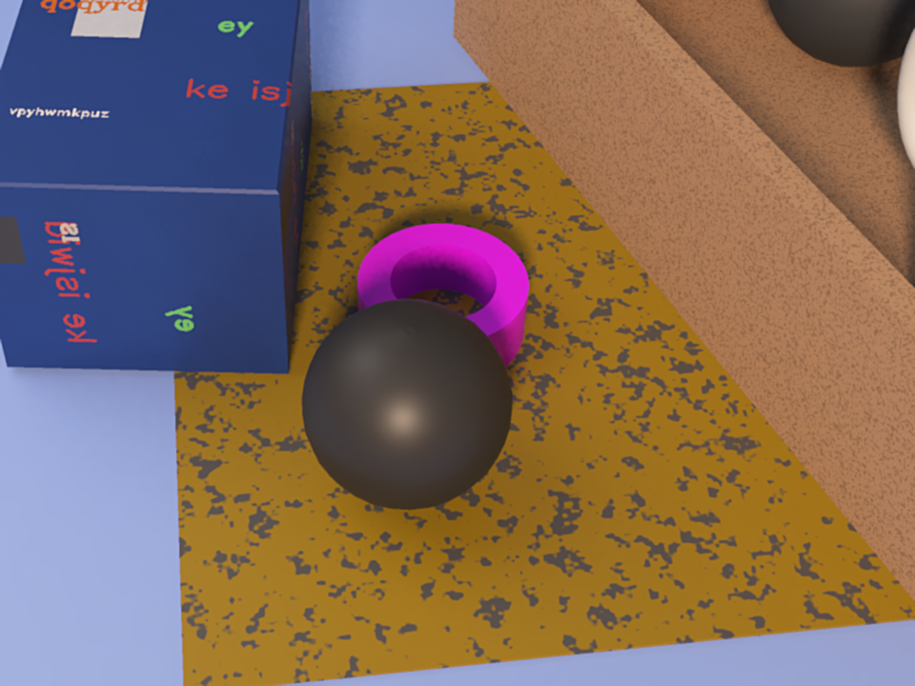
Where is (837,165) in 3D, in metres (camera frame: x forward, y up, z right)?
(0.544, 0.061, 0.131)

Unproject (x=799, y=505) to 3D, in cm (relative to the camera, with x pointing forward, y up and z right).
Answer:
(44.5, -4.6, 9.6)

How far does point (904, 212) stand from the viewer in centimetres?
52.9

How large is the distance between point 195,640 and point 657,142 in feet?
0.653

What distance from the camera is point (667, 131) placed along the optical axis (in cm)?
46.8

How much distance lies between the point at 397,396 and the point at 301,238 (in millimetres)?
128

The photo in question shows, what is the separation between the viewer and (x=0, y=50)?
0.576m

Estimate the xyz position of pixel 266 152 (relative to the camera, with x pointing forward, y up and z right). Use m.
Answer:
(0.429, 0.052, -0.052)

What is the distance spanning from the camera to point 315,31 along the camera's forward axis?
592mm

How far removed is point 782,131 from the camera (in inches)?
21.90

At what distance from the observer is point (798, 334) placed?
0.437 m

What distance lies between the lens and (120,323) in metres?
0.454

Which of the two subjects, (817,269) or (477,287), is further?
(477,287)

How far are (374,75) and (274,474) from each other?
188 millimetres

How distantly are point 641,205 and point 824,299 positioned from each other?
3.63 inches

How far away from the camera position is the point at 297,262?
0.498 metres

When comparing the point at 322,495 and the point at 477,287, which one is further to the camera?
the point at 477,287

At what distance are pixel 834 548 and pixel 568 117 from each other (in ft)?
0.565

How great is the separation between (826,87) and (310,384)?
257 millimetres

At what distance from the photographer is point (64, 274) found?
0.440 metres
